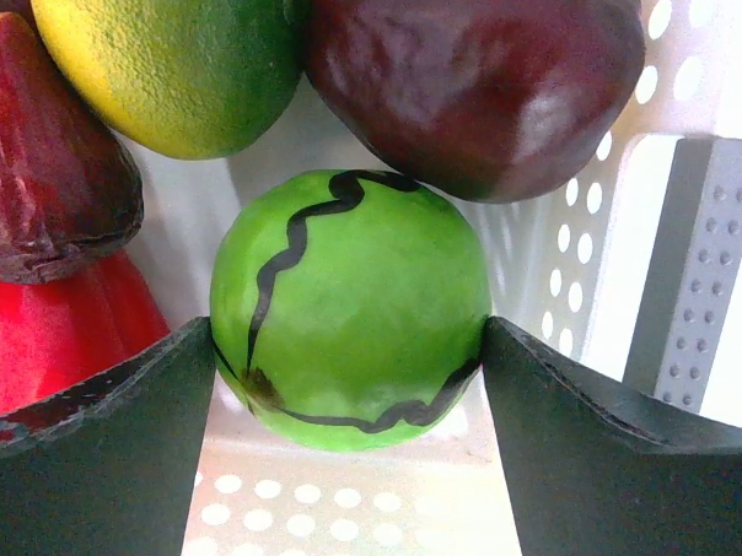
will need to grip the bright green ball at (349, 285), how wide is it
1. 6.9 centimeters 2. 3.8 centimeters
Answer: 1. 6.9 centimeters
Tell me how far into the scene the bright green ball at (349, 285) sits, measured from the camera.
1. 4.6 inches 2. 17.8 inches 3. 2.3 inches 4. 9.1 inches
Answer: 1. 4.6 inches
